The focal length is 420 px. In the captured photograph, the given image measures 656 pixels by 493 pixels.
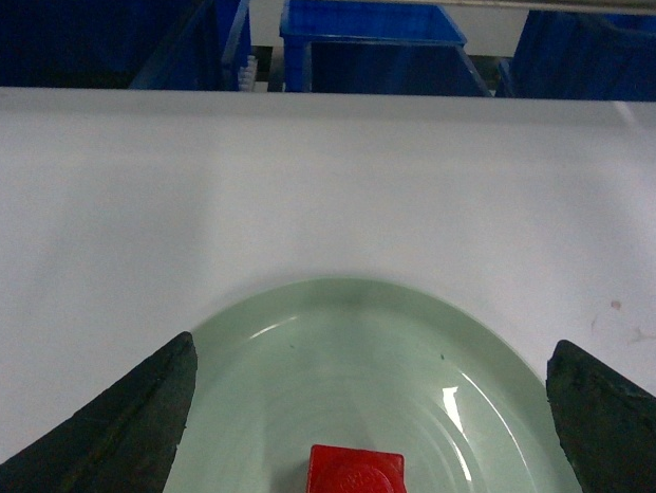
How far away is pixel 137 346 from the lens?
0.619 feet

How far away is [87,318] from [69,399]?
0.037 m

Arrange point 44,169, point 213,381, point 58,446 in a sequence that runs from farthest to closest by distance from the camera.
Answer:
point 44,169 > point 213,381 > point 58,446

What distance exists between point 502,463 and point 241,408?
0.345ft

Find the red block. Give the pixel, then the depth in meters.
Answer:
[355, 475], 0.116 meters

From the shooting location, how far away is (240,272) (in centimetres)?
21.2

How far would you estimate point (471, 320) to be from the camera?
181mm

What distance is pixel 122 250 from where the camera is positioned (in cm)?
21.9

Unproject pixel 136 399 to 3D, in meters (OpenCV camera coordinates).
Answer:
(-0.034, 0.027, 0.076)

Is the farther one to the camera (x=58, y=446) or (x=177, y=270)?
(x=177, y=270)

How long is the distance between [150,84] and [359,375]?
34.7cm

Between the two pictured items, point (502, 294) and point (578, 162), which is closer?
point (502, 294)

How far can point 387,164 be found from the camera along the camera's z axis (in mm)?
264

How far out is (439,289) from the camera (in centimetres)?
21.1

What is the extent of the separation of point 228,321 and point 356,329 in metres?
0.056

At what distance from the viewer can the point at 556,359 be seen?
0.099m

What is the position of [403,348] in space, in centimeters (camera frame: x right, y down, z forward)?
(3.3, 4.6, 18.8)

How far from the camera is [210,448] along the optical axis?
161mm
